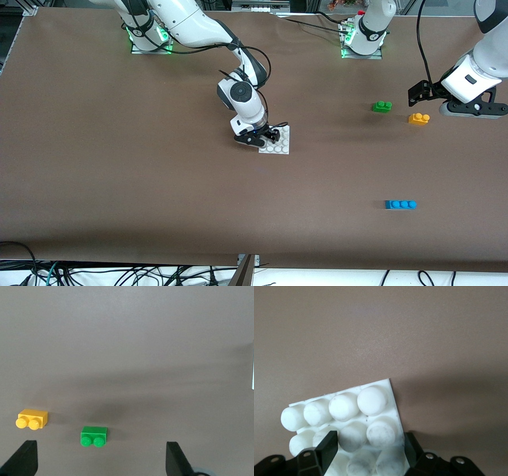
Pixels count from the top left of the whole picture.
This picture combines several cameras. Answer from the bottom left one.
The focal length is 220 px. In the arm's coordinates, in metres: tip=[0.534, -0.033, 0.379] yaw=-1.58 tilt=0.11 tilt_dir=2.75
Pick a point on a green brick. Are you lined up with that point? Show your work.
Green brick: pixel (95, 437)
Where the gripper would land: (118, 358)
Error right in the picture ≈ -0.060 m
Error up in the picture ≈ -0.189 m
Picture right, in the arm's axes = (cos(yaw), sin(yaw)) = (cos(-1.58), sin(-1.58)) = (-0.009, -1.000)
Picture up, in the arm's axes = (-sin(yaw), cos(yaw)) = (1.000, -0.009)
Move = error right * picture right + error up * picture up = -0.060 * (-0.009, -1.000) + (-0.189) * (1.000, -0.009) = (-0.188, 0.062) m
Goal = tip + move = (0.534, -0.033) + (-0.188, 0.062) = (0.346, 0.029) m
Length of the move = sqrt((-0.188)^2 + 0.062^2) = 0.198 m
Lined up (within 0.02 m)? 0.198 >= 0.02, so no
